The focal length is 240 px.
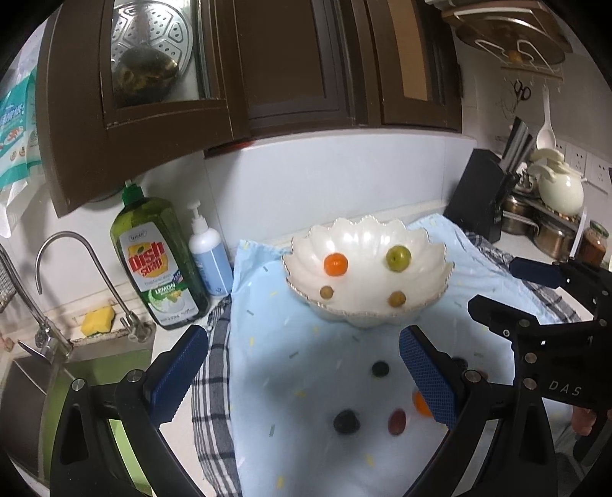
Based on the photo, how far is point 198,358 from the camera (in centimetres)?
9.3

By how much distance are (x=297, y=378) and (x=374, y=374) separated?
0.096 metres

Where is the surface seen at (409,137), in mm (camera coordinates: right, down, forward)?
(247, -286, 454)

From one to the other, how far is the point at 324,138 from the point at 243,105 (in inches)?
6.43

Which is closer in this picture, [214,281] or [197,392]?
[197,392]

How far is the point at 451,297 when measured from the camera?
0.346 m

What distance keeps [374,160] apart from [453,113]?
0.414m

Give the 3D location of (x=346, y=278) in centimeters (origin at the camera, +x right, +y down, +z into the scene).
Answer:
(7.9, 3.5, 42.1)

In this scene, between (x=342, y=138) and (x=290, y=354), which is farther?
(x=342, y=138)

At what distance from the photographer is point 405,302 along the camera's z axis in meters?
0.339

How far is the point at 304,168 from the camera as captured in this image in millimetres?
423

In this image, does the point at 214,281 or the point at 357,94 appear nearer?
the point at 214,281

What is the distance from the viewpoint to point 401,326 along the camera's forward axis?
318 mm

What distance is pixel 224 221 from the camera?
423 mm

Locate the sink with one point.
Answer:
(57, 382)

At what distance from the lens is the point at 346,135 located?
0.414 meters

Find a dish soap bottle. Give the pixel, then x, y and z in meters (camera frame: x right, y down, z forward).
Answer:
(161, 264), at (-0.210, 0.007, 0.302)

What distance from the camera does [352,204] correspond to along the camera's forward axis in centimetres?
49.9

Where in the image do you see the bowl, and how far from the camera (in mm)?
(431, 247), 387 mm

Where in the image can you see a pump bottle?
[210,256]

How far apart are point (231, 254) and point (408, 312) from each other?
346mm
